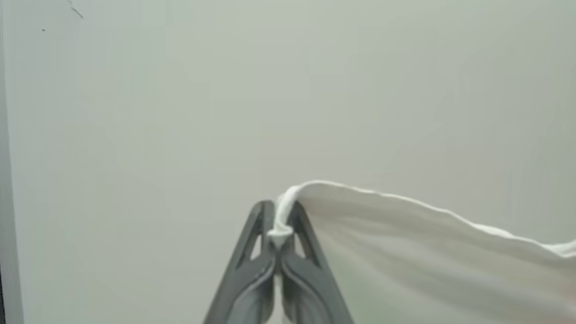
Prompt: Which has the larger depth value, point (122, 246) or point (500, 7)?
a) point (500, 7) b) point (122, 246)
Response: a) point (500, 7)

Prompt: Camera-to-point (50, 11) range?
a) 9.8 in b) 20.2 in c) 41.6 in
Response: b) 20.2 in

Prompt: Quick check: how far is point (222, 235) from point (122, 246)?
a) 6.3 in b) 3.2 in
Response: a) 6.3 in

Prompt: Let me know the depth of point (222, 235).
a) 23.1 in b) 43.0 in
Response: a) 23.1 in

